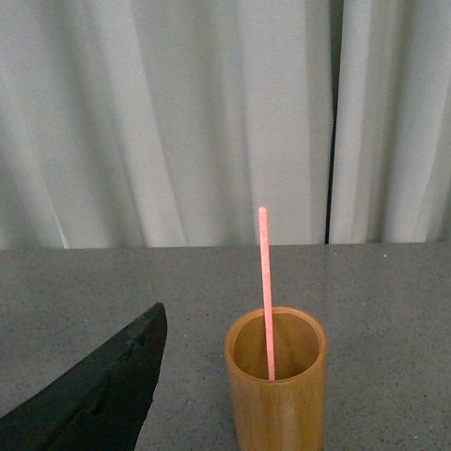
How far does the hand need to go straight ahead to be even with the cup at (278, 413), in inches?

Around 3.7 in to go.

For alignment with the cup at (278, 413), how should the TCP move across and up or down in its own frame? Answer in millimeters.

It's 11 mm left and 183 mm down.

